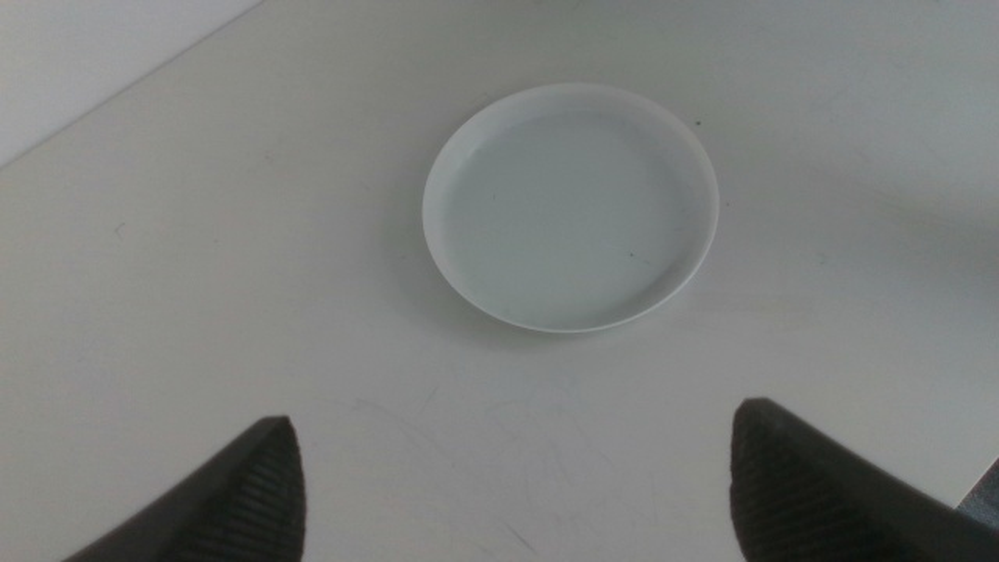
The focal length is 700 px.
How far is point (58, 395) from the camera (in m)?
0.453
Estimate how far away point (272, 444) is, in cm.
10.3
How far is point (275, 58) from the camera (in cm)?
58.0
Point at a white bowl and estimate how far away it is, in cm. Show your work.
Position in the image: (570, 195)
Edges: (423, 208), (717, 208)
Size in pixels = 717 - 423 = 294 px
Real size ≈ 19.1 cm
Depth = focal length × real size / size in pixels = 700 × 19.1 / 294 = 45.5 cm
